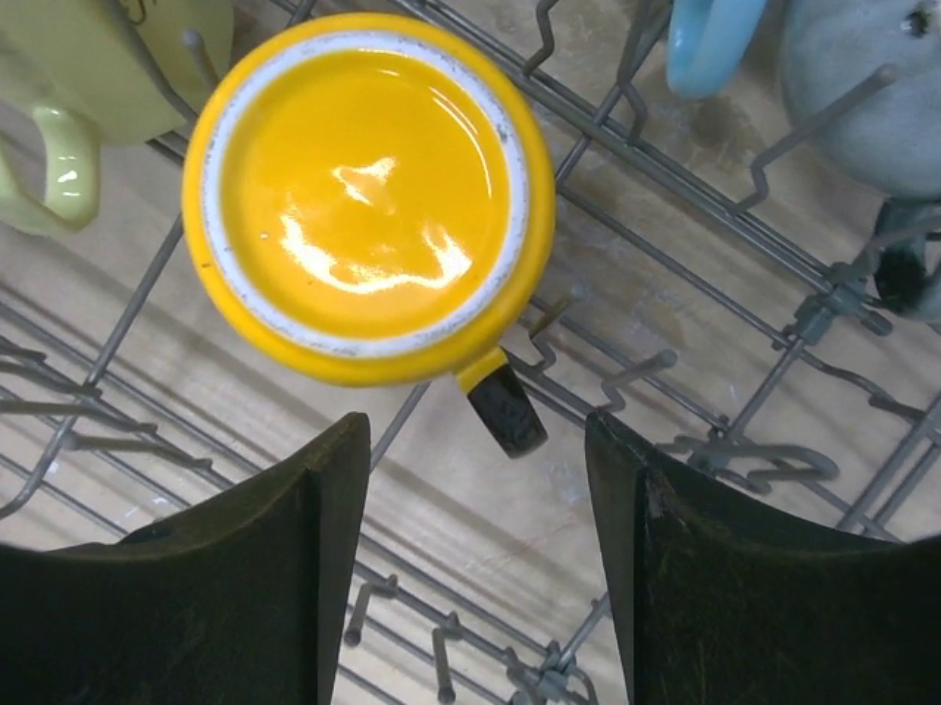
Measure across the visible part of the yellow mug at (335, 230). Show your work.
True size ~ 7.9 cm
Endpoints: (186, 224), (550, 239)
Apparent size = sqrt((550 - 186)**2 + (239 - 224)**2) = 364 px
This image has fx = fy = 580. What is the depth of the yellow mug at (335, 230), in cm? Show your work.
Depth = focal length * true size / apparent size = 580 * 7.9 / 364 = 12.6 cm
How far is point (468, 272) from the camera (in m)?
0.125
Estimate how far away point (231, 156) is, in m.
0.122
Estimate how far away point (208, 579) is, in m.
0.062
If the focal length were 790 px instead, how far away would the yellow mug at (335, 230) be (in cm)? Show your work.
Depth = focal length * true size / apparent size = 790 * 7.9 / 364 = 17.1 cm
